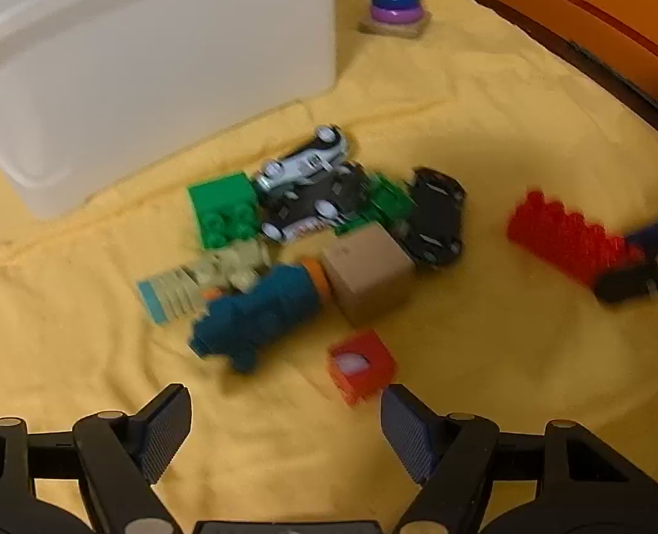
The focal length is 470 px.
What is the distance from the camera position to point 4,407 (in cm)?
17.6

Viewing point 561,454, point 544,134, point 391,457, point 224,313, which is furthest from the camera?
point 544,134

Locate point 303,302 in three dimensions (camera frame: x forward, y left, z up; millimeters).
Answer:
(195, 11, -15)

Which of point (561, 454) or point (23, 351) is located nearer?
point (561, 454)

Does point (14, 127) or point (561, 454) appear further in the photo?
point (14, 127)

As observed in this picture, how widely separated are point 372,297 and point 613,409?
117mm

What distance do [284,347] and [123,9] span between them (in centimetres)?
18.8

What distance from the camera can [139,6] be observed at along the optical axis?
0.652 ft

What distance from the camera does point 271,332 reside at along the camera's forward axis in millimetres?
189

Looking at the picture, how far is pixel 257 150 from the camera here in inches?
11.11

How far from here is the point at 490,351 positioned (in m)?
0.189

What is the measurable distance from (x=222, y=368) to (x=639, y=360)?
191 mm

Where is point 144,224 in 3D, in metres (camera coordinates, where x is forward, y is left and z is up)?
(0.247, 0.104, 0.025)

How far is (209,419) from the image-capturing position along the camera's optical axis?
0.577 feet

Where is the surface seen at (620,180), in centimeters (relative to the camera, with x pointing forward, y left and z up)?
(24.8, -18.5, 5.6)

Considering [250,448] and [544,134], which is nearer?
[250,448]

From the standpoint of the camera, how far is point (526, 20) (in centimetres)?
44.8

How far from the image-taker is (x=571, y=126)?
277 millimetres

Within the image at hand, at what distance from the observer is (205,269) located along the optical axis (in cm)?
20.2

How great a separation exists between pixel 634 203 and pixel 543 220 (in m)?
0.088

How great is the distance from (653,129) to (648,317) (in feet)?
0.608

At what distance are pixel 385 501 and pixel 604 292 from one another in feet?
0.428

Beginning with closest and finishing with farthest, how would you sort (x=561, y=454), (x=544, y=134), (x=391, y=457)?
(x=561, y=454) → (x=391, y=457) → (x=544, y=134)
